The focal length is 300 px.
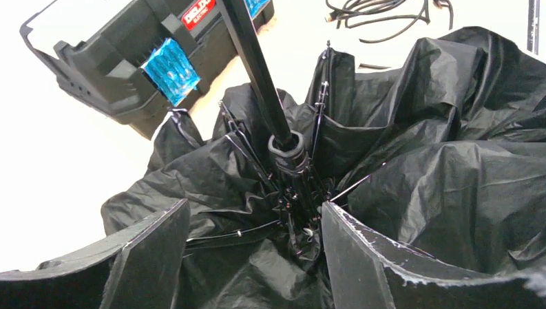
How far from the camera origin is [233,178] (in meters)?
0.248

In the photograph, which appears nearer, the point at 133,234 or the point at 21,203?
the point at 133,234

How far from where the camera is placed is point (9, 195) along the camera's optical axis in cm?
49.4

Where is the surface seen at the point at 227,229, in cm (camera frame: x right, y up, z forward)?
(-3.9, -6.3, 24.9)

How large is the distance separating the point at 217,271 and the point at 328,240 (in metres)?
0.154

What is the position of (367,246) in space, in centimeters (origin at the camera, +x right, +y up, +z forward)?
(2.8, -2.7, 8.8)

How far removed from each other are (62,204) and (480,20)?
31.69 inches

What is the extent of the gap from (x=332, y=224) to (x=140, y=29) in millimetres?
413

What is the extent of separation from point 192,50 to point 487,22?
0.508 meters

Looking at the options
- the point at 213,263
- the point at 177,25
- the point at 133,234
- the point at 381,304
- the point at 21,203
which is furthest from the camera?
the point at 21,203

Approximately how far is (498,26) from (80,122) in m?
0.785

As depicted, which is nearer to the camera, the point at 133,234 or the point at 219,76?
the point at 133,234

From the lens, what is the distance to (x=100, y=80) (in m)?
0.396

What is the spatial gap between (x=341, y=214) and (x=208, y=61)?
0.476 m

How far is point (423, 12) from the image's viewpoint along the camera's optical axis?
0.555m

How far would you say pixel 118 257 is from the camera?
0.259ft

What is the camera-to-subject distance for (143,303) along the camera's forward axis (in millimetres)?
90

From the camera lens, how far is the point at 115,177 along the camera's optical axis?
0.519 meters

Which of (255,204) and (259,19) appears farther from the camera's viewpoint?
(259,19)

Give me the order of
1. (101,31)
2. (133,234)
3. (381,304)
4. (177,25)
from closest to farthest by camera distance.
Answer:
(381,304) → (133,234) → (101,31) → (177,25)

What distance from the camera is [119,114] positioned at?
44.1cm

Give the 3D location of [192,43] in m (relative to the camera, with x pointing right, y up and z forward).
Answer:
(-0.128, 0.176, 0.468)

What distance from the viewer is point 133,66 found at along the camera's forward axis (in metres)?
0.408
